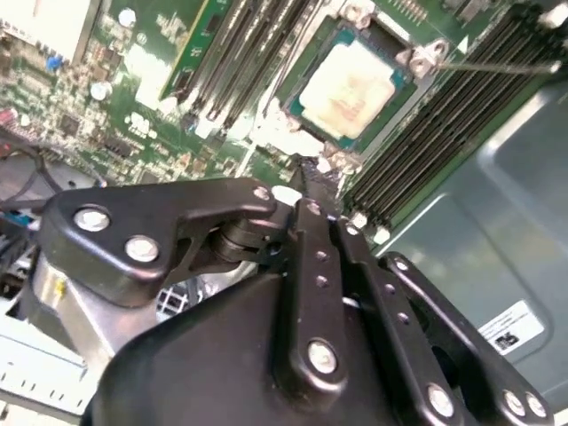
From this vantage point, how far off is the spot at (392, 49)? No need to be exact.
0.19 m, roughly.
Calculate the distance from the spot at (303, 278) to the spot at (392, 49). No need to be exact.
Looks like 0.16 m.
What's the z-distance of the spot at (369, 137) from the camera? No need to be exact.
I'd say 0.22 m.
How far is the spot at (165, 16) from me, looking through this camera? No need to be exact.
Looks like 0.19 m.
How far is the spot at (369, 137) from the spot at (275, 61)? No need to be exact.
About 0.07 m, straight-line.
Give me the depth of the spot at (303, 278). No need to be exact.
It's about 0.08 m away.
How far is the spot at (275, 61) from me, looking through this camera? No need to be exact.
Looks like 0.20 m.
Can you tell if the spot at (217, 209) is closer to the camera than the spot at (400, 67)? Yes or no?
yes
